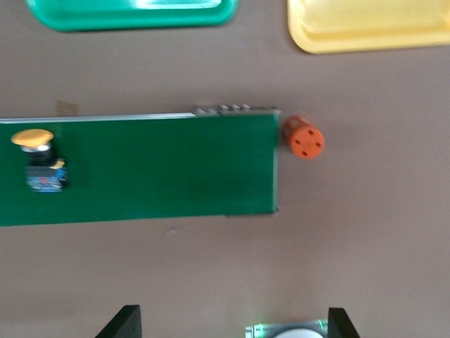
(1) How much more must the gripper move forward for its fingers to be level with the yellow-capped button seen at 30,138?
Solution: I'd say 9.8 inches.
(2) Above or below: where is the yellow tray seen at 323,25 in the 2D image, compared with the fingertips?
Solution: The yellow tray seen at 323,25 appears above the fingertips in the 2D image.
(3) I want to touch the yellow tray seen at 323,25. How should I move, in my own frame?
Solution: It's 4.1 inches to the right, 10.6 inches up and 12.3 inches forward.
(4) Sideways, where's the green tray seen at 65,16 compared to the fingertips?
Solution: 9.2 inches to the left, approximately.
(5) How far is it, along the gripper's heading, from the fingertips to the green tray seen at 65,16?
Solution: 10.7 inches in the pointing direction.
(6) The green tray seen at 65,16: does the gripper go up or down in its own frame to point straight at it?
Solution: For pointing at the green tray seen at 65,16, the required vertical shift in the gripper's frame is up.
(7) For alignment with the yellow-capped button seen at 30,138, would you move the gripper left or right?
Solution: Left for the yellow-capped button seen at 30,138.
